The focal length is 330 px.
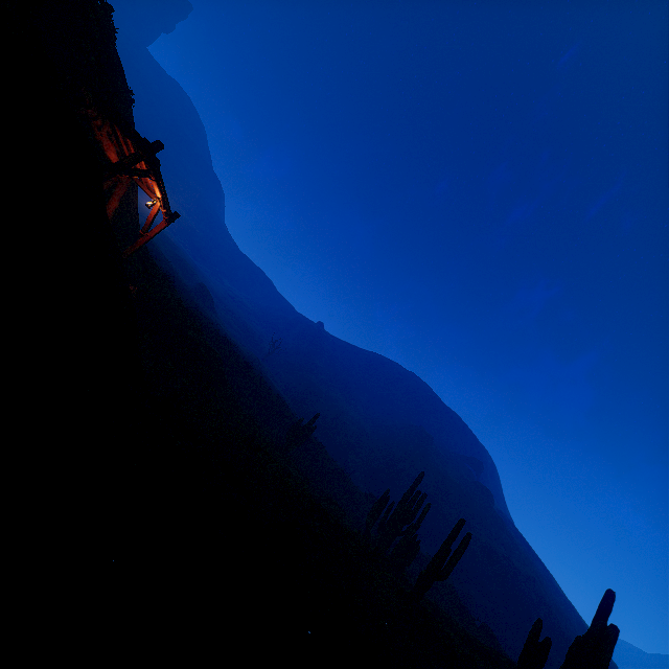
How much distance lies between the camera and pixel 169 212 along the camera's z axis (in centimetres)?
1425

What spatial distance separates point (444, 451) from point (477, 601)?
3867 centimetres

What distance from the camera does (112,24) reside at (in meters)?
14.3

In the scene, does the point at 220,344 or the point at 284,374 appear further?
the point at 284,374

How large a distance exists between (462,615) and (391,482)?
87.9ft

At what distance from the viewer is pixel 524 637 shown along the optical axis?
35906 mm

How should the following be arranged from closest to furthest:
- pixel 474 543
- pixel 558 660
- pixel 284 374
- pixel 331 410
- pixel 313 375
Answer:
1. pixel 558 660
2. pixel 474 543
3. pixel 331 410
4. pixel 284 374
5. pixel 313 375

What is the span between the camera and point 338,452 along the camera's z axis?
52.5 m

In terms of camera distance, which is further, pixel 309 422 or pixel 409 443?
pixel 409 443

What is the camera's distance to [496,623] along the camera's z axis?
35906mm

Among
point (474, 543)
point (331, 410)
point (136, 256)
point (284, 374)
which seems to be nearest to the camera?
point (136, 256)

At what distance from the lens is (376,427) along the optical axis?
70.9 metres

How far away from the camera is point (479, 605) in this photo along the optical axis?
36.2 metres

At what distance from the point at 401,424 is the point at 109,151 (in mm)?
73003

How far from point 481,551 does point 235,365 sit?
41.0 metres

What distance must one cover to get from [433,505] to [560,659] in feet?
64.5

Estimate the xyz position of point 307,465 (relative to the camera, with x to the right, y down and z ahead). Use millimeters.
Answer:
(-2525, 12427, 31688)

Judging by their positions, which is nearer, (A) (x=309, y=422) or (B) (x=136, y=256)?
(B) (x=136, y=256)

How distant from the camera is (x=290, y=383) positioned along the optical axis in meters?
66.6

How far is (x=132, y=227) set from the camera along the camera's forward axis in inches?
696

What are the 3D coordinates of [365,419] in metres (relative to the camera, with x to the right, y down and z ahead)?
(6.81, 18.82, 73.88)

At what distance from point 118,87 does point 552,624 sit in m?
64.0

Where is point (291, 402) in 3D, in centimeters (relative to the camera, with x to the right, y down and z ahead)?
(-746, 1177, 5750)
